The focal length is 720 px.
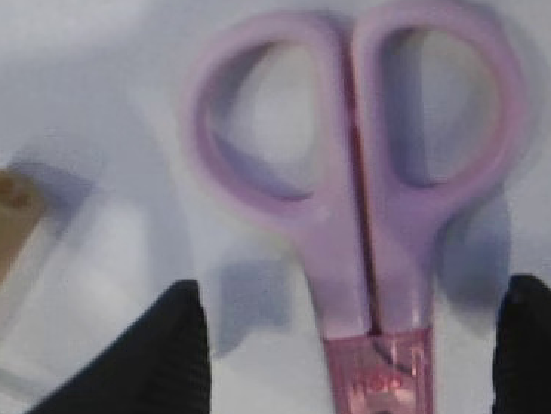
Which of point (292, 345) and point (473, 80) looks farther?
point (292, 345)

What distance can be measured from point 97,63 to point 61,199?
0.079 ft

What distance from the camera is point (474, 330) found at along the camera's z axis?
0.13 metres

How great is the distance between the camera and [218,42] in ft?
0.36

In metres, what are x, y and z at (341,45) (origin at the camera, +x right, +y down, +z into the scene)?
(0.010, -0.025, 0.109)

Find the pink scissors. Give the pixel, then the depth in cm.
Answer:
[375, 263], 11.9 cm

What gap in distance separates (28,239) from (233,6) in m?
0.05

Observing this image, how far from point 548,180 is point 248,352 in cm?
6.0

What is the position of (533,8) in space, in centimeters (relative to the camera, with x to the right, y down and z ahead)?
(3.9, -3.0, 10.4)

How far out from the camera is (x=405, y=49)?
0.11 m

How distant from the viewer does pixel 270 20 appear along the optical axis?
0.11 metres

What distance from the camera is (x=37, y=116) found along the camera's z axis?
0.12m

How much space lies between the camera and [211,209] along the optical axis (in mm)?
123

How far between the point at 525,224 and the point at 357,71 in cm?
3.8

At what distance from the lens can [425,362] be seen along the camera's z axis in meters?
0.12

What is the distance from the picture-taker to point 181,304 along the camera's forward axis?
0.357 feet
